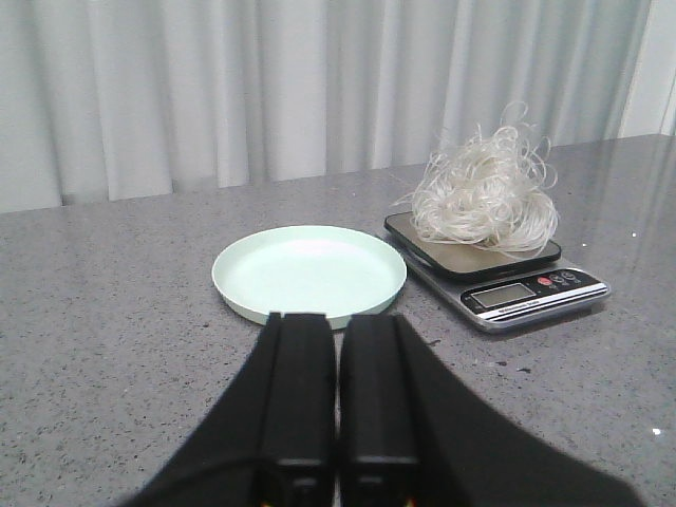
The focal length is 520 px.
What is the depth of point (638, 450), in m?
0.32
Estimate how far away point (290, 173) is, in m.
0.80
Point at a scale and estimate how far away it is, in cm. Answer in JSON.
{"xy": [503, 295], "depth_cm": 44.7}
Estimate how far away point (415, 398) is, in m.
0.08
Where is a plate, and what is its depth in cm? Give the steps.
Pixel: (339, 274)
Edges: (213, 269), (403, 282)
Apparent span = sqrt((403 - 213)**2 + (282 - 269)**2) = 190 px
Real span ~ 18.0 cm
Distance = focal length * real span / apparent span = 520 * 18.0 / 190 = 49.3 cm
